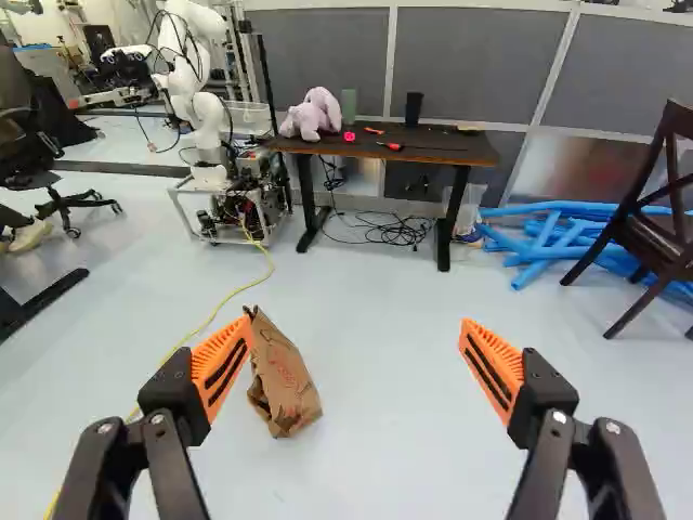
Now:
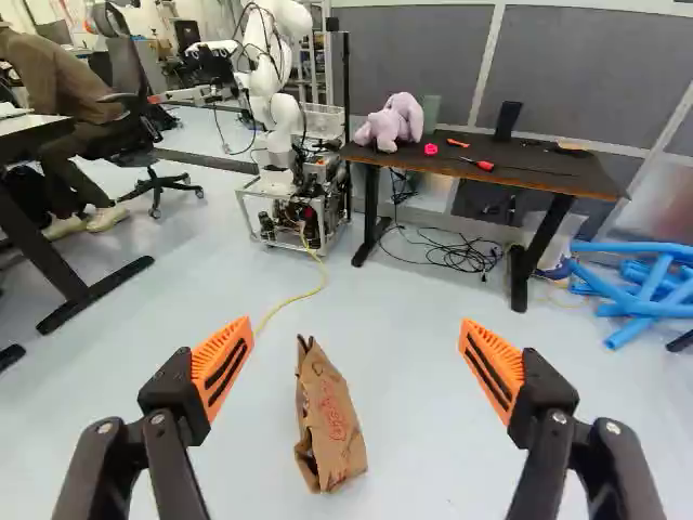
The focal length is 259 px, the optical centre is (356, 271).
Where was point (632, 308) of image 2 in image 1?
[529, 254]
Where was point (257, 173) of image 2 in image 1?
[188, 174]
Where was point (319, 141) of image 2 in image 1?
[251, 137]
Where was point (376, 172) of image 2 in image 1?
[306, 162]
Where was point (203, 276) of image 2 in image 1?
[145, 280]
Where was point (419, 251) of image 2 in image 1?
[359, 233]
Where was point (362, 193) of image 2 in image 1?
[297, 183]
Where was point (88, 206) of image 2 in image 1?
[5, 228]
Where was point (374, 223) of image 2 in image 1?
[314, 212]
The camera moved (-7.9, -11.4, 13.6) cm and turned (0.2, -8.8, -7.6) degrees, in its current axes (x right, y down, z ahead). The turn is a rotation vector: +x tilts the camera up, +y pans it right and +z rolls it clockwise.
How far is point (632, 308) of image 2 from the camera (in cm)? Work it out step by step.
Match in image 1: (529, 254)
Lens distortion: too large to triangulate
Depth ≈ 112.8 cm
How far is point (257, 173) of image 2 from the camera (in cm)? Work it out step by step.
Match in image 1: (188, 174)
Lens distortion: small
Corrected for the turn = (188, 174) rotated by (-0.2, 8.8, 7.6) degrees = (252, 165)
Disparity in y = 165 - 173 = -8 px, too small to triangulate
Depth ≈ 257.9 cm
